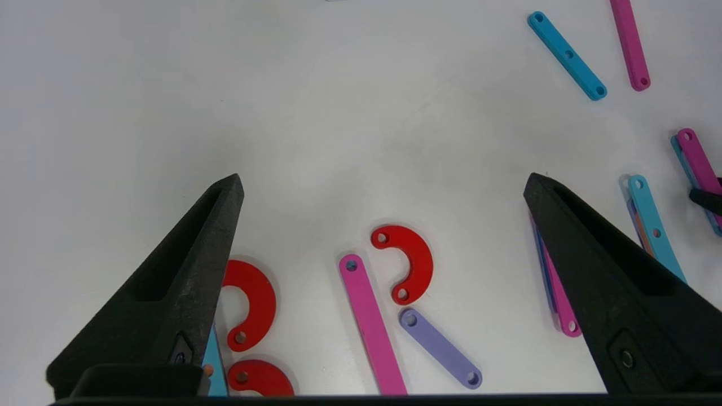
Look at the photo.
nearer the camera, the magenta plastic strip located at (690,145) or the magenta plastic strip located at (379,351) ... the magenta plastic strip located at (379,351)
